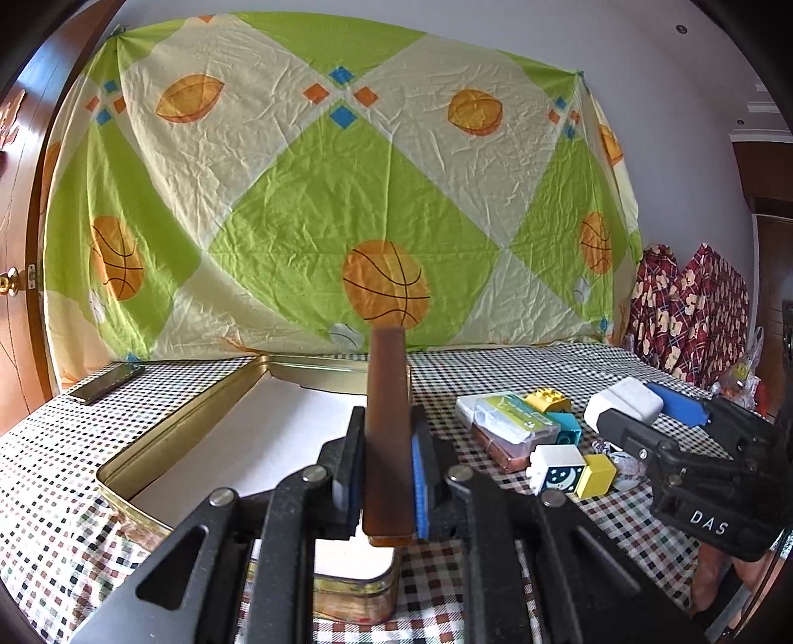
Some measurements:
**Question:** In cm, what is the displacement from the camera's optical center to the brown comb? Use the axes x right, y down, z forward.
**Answer:** (0.1, 5.4, 8.2)

